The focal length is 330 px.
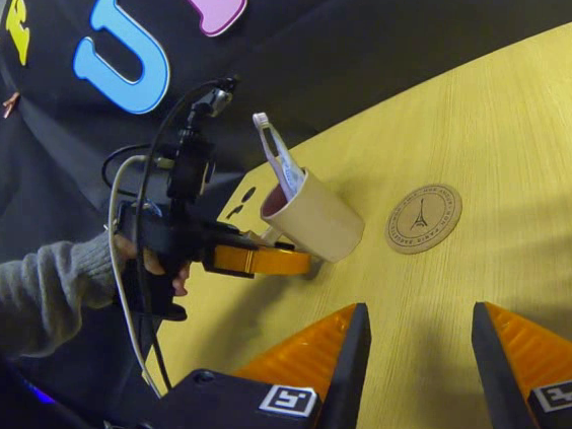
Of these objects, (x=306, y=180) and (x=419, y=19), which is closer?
(x=306, y=180)

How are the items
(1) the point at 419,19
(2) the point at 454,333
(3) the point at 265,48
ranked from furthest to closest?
(3) the point at 265,48 > (1) the point at 419,19 > (2) the point at 454,333

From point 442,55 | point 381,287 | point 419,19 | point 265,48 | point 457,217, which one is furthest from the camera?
point 265,48

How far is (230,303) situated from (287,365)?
1.467 feet

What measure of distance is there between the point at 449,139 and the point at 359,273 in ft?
0.687

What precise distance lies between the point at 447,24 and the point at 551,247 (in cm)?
41.7

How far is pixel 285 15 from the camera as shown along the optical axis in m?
0.444

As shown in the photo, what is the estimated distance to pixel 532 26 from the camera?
30.7cm

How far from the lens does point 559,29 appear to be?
279 mm

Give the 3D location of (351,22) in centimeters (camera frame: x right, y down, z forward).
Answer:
(7.8, -33.7, 42.4)

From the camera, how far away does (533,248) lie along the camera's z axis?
181mm

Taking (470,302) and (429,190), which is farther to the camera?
(429,190)

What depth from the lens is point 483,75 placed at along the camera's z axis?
14.48 inches

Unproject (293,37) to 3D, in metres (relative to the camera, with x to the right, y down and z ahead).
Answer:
(-0.011, -0.331, 0.481)

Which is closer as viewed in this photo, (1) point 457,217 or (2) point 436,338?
(2) point 436,338

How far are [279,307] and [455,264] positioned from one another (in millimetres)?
243

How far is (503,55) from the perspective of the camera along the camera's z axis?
1.173 ft

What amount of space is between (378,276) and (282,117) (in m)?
0.497

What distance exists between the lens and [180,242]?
284 millimetres

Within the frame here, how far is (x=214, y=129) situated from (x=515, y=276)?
2.443 ft

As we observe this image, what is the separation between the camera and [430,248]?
269 mm

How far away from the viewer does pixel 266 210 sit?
385 mm

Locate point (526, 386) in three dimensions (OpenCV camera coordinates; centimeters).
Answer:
(6.4, 6.6, 6.8)
